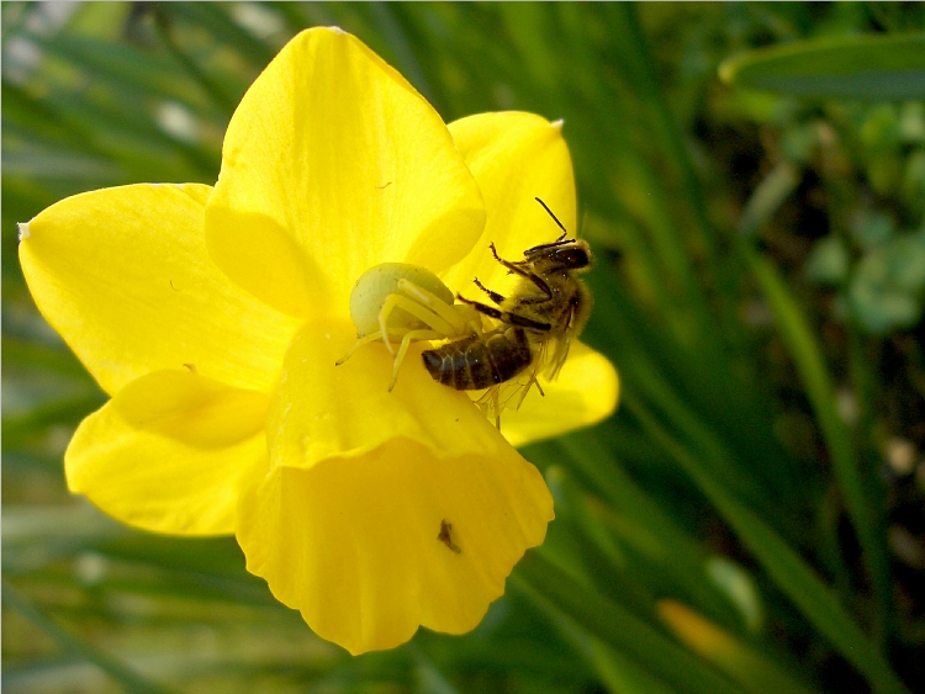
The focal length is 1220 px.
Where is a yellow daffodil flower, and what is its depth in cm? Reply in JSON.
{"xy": [281, 329], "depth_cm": 9.7}
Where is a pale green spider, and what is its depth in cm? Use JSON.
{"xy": [406, 310], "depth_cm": 8.7}
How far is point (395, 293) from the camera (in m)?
0.09
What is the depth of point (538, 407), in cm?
10.4
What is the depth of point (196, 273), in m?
0.10
